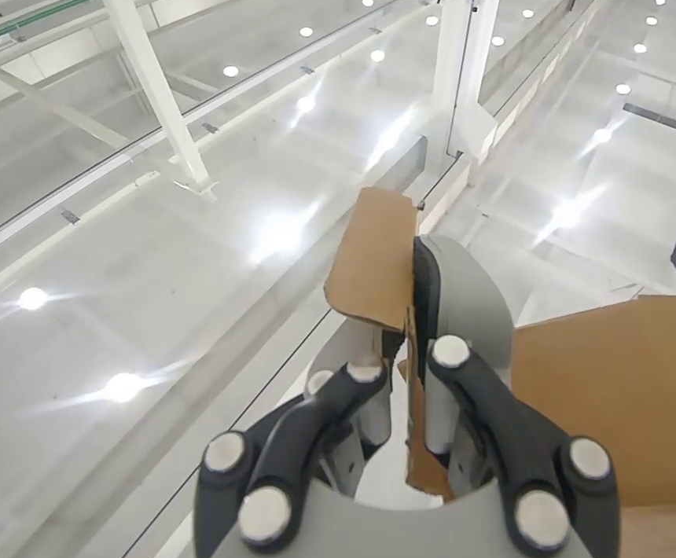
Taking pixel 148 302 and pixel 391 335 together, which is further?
pixel 148 302

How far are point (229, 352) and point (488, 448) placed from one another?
177.95 inches

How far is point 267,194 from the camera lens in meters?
4.893

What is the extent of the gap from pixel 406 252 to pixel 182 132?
4.229 meters

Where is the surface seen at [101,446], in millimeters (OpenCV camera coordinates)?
(-2157, 1556, 3788)

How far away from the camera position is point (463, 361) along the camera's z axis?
0.082 meters

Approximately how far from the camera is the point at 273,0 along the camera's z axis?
614.2cm

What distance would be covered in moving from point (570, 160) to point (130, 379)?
5838mm

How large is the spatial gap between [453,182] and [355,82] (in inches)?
93.90

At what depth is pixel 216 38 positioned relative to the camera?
563.4 cm

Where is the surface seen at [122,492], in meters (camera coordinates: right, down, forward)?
(-1.959, 1.966, 3.740)

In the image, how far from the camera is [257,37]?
18.950 ft

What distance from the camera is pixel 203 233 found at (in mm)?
4636

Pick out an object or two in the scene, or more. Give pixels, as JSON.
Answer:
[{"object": "carton", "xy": [671, 397]}]

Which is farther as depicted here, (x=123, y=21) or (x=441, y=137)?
(x=441, y=137)

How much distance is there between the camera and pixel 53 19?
177.82 inches

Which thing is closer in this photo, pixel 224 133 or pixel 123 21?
pixel 123 21

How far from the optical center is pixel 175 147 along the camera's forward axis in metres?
3.931
